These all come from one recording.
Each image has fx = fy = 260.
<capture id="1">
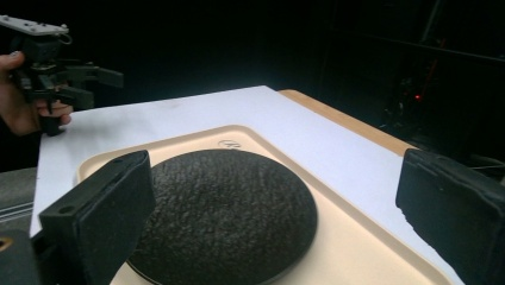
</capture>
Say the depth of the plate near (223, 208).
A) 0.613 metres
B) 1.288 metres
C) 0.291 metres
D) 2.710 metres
C)
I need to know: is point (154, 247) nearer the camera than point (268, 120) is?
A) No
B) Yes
B)
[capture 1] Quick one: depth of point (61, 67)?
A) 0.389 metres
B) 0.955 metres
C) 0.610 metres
A)
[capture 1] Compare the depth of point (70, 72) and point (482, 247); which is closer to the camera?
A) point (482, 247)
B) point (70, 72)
A)
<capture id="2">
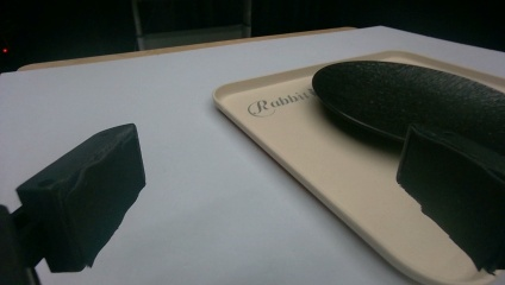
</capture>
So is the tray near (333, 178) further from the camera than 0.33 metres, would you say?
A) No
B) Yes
A)
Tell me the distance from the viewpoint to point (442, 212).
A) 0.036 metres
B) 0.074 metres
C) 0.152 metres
B)
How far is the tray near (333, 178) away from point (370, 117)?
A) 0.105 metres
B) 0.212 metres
A)
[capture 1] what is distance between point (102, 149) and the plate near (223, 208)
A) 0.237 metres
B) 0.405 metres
A)
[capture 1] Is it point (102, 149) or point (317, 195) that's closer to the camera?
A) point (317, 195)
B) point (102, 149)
A)
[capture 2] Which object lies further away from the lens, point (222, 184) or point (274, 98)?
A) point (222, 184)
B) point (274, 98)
B)
